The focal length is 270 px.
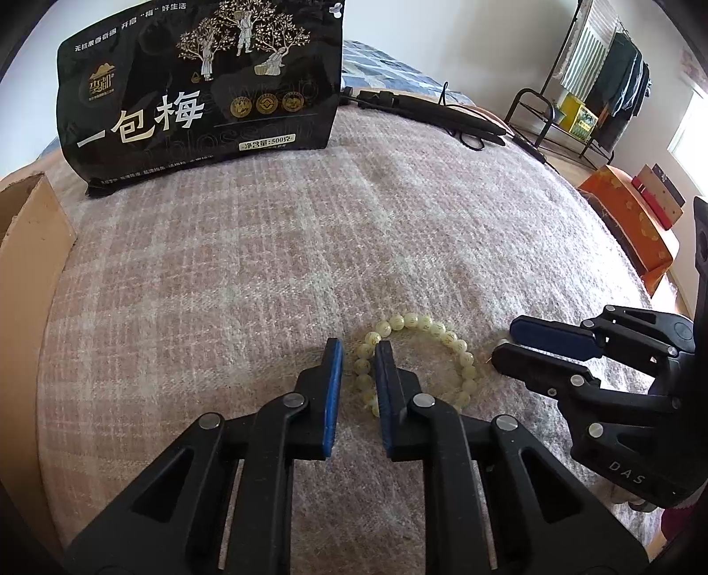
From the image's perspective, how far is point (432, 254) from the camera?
164 mm

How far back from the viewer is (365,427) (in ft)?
0.335

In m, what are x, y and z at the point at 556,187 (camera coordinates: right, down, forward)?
(0.279, -0.128, 0.289)

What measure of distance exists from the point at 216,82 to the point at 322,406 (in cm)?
21.0

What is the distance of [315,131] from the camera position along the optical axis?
19.9 cm

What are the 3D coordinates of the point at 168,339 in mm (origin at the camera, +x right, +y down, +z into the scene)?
(-88, 29, 105)

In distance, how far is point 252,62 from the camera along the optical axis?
5.47 inches

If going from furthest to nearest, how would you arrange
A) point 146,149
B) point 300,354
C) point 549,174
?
point 549,174
point 146,149
point 300,354

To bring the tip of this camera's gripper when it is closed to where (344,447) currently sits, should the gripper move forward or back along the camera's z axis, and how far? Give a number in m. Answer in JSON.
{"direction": "back", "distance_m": 0.035}

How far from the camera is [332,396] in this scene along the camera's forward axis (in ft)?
0.264

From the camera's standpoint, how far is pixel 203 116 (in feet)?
0.494

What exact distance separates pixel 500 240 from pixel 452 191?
0.060 metres

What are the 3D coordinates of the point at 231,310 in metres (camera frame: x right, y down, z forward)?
(-0.060, 0.015, 0.121)

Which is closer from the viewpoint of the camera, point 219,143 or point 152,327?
point 152,327

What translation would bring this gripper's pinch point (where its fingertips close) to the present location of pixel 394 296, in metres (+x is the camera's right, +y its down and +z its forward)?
(0.021, -0.026, 0.011)

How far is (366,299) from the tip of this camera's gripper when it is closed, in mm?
26

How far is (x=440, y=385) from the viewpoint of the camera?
0.118m

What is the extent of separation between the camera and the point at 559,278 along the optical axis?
0.179 metres

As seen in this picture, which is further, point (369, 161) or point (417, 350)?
point (369, 161)

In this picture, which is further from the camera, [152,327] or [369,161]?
[369,161]

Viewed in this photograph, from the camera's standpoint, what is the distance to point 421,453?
6.4 centimetres

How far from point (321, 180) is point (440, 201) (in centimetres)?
9.3

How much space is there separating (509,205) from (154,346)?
0.289 m

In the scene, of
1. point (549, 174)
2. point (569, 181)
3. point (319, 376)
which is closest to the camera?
point (319, 376)

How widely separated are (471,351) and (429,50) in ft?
5.672

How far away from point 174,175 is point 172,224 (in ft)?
0.193

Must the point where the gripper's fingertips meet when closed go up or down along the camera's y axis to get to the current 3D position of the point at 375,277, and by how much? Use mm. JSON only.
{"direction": "up", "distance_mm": 35}
